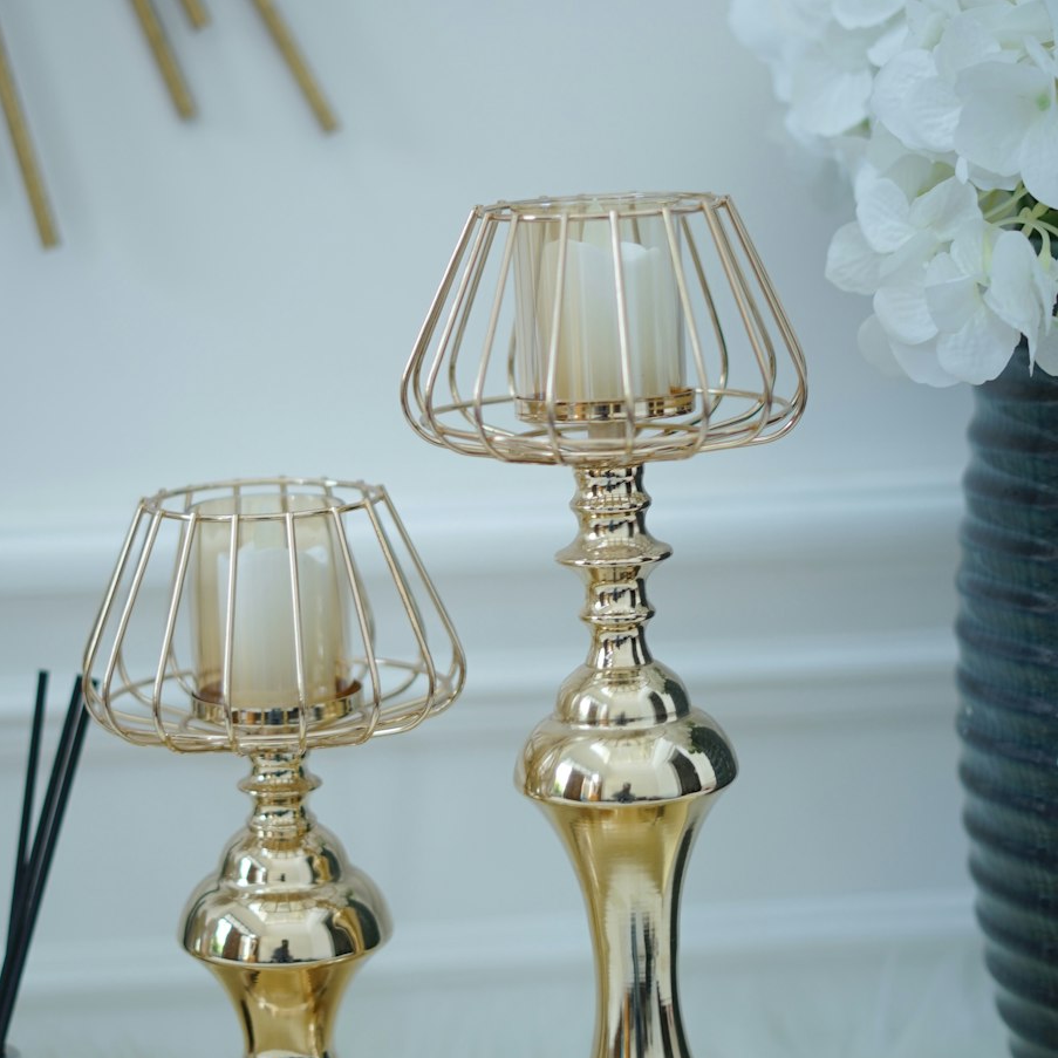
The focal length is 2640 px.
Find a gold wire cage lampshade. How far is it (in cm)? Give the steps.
Location: (603, 336)
Edge pixels: (417, 343), (790, 326)
Apparent size = sqrt((790 - 417)^2 + (343 - 326)^2) = 373 px
Real size: about 12.6 cm
Distance from the camera = focal length * real size / apparent size = 2640 * 12.6 / 373 = 89.2 cm
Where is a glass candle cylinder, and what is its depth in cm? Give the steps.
Location: (268, 607)
Edge pixels: (256, 492), (279, 716)
Apparent size = sqrt((279 - 256)^2 + (716 - 492)^2) = 225 px
Real size: about 7.7 cm
Distance from the camera = focal length * real size / apparent size = 2640 * 7.7 / 225 = 90.3 cm
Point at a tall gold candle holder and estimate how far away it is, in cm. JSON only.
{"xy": [622, 748], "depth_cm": 89.4}
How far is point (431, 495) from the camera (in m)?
1.164
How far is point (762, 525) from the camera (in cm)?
115.2
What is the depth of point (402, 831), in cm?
119.0
